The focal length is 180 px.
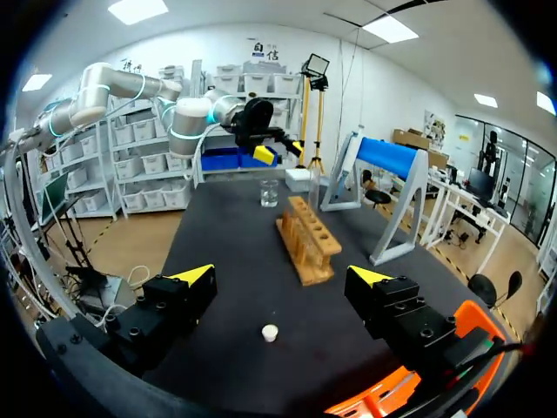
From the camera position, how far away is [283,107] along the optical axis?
1716 mm

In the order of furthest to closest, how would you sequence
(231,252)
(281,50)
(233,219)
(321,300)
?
(281,50) > (233,219) > (231,252) > (321,300)

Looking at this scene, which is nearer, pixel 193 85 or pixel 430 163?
pixel 193 85

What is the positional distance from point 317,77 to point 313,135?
2.937ft

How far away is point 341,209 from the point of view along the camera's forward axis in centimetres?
64.0

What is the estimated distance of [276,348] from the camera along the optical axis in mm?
212

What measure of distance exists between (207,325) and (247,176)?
7.220 ft

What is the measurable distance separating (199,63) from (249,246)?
6.597ft

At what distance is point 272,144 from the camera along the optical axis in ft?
8.187

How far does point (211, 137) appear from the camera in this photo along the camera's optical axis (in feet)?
7.353

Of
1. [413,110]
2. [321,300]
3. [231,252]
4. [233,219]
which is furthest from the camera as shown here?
[413,110]

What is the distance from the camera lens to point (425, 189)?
32.7cm

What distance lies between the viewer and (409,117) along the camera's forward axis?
2826 mm

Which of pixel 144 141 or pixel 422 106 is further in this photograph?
pixel 422 106

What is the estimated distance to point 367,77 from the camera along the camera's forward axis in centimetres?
233.1

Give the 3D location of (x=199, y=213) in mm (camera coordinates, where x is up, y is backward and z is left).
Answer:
(-34, -580, 281)

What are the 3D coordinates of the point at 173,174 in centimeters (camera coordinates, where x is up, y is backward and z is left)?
(33.6, -183.5, 125.2)

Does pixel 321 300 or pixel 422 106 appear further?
pixel 422 106

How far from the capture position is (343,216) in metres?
0.595

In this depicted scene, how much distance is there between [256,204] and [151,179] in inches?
85.01

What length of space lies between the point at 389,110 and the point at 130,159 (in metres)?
4.119

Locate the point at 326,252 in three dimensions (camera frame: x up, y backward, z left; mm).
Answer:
(-85, -305, -77)

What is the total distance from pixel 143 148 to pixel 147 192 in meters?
0.736
